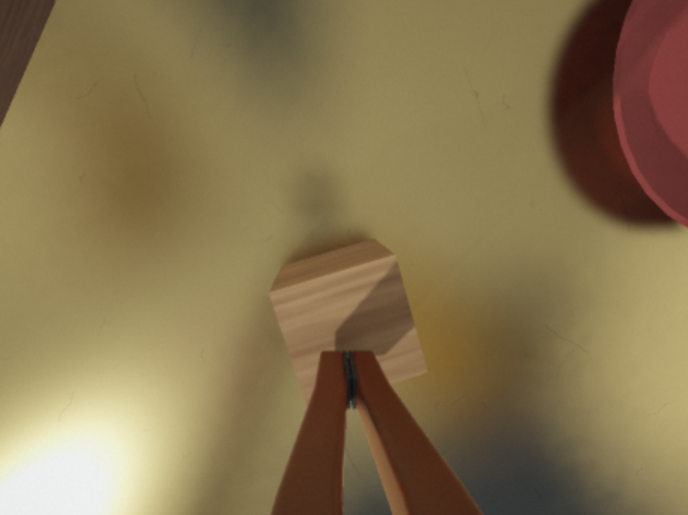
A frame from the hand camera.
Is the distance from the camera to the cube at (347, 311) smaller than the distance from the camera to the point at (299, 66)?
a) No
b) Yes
b

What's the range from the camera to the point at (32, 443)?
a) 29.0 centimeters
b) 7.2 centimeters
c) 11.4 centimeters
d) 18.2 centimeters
d

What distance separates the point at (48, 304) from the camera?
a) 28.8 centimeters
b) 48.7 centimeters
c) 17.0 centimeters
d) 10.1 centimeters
c

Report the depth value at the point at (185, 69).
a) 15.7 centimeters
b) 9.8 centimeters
a

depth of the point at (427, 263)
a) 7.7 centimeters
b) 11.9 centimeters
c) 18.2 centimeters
c

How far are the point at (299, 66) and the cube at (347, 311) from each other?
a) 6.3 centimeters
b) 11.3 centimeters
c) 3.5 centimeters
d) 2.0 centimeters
b

